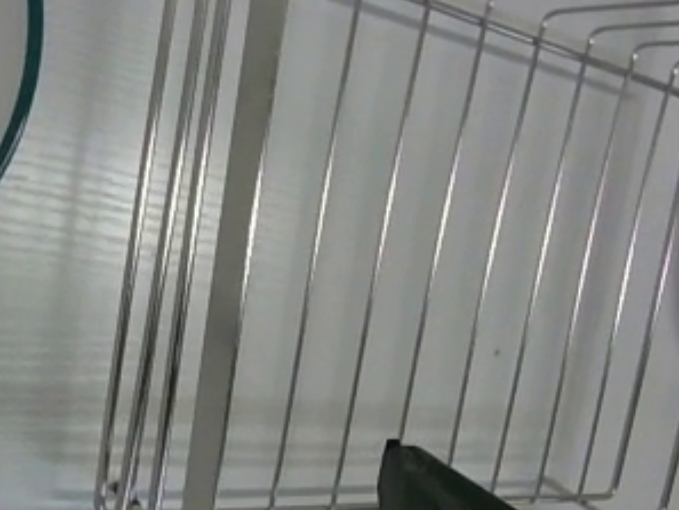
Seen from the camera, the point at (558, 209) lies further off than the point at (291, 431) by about 0.081 metres.
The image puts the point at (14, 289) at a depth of 0.280 metres.
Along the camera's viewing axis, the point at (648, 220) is 0.478 metres out.
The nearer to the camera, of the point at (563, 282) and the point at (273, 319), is the point at (273, 319).
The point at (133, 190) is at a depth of 0.303 metres.
